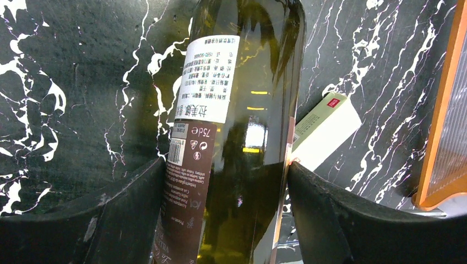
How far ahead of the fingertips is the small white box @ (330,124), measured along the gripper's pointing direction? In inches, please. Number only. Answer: 4.4
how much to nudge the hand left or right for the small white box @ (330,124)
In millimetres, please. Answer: 124 to the right
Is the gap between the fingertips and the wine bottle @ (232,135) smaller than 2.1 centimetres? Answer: no
